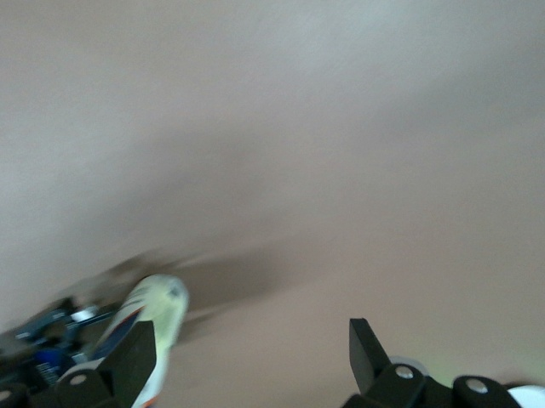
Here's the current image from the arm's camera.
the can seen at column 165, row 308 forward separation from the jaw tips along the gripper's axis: 0.224 m.
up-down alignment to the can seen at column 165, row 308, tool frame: Down: 0.091 m.
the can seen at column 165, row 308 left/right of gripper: Left.
